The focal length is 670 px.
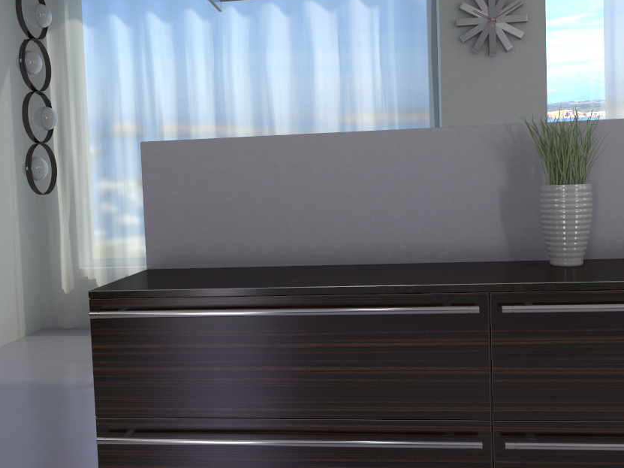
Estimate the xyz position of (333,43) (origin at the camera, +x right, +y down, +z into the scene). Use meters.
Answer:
(0.17, -1.45, 5.07)

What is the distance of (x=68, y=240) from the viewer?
542 centimetres

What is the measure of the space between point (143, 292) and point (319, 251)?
2.15 feet

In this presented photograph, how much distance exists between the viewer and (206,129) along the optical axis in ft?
17.2

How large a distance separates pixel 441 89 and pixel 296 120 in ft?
3.66

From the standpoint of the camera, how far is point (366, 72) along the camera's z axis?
5.09m

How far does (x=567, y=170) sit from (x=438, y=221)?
0.43 metres

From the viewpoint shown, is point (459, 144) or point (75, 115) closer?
point (459, 144)

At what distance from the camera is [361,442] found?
5.80 ft

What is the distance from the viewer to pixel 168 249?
7.61ft

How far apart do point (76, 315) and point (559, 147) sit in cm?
448

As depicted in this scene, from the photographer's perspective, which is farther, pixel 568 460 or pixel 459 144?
pixel 459 144

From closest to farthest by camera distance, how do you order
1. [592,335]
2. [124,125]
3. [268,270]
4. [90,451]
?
[592,335]
[268,270]
[90,451]
[124,125]

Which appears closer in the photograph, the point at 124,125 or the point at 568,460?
the point at 568,460

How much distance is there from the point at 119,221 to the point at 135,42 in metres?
1.45

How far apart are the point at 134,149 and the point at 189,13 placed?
1158 millimetres

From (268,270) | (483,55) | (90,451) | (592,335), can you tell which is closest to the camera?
(592,335)

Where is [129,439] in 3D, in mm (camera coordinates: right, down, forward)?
(-504, 565, 1838)

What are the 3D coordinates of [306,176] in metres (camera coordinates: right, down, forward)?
(-0.02, -0.19, 2.25)

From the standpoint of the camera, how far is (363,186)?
2.23 m

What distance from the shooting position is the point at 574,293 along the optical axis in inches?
68.0

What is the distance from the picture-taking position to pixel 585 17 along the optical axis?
509 centimetres

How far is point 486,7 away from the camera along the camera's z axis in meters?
4.84
